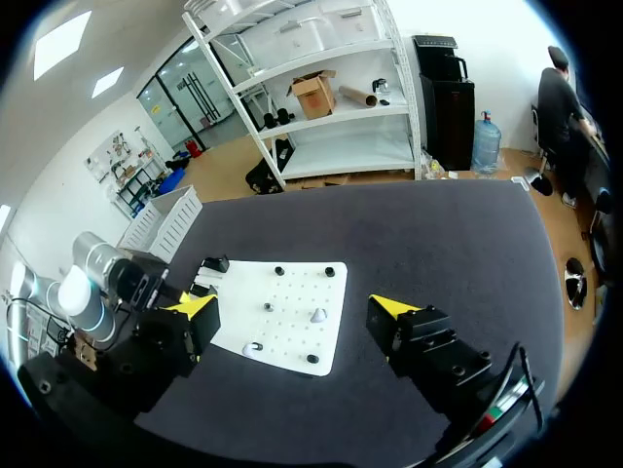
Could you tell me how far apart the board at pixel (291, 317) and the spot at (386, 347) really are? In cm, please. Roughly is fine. 20 centimeters
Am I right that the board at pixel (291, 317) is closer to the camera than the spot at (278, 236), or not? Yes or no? yes
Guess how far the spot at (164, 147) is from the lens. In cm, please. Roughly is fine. 386 centimeters
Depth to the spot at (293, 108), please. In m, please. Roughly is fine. 1.59 meters
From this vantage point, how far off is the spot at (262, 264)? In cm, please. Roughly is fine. 34 centimeters
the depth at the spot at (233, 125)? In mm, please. 3514 millimeters
